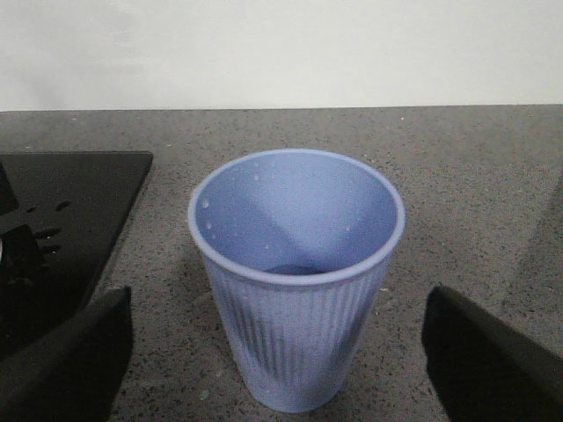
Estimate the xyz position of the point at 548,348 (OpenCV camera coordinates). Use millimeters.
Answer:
(149, 82, 242)

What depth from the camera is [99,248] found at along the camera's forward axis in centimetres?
29.6

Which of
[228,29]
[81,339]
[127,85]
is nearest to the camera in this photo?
[81,339]

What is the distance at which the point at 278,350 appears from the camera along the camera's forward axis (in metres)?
0.17

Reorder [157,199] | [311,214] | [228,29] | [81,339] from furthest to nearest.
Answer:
[228,29] → [157,199] → [311,214] → [81,339]

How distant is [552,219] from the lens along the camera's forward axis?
332 millimetres

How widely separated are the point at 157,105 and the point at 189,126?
61mm

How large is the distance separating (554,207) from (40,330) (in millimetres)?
368

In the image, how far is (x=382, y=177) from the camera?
182mm

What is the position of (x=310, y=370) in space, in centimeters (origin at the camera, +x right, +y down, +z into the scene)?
(1.3, 7.0, 18.1)

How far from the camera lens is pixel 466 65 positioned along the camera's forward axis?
45.5 cm

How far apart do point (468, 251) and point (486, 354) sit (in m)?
0.24

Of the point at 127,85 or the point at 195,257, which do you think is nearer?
the point at 195,257

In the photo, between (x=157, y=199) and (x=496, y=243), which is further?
(x=157, y=199)

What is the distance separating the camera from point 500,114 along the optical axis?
0.47 meters

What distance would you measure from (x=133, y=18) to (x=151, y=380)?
1.119ft

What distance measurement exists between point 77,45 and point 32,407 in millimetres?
429

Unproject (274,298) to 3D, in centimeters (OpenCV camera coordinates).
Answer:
(-0.1, 3.3, 14.5)

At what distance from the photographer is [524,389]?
0.246 feet

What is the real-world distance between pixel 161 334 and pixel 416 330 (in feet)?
0.48

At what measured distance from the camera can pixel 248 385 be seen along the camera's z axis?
0.21 m

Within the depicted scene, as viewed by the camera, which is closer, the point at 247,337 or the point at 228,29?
the point at 247,337

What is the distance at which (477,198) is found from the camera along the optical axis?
352 mm
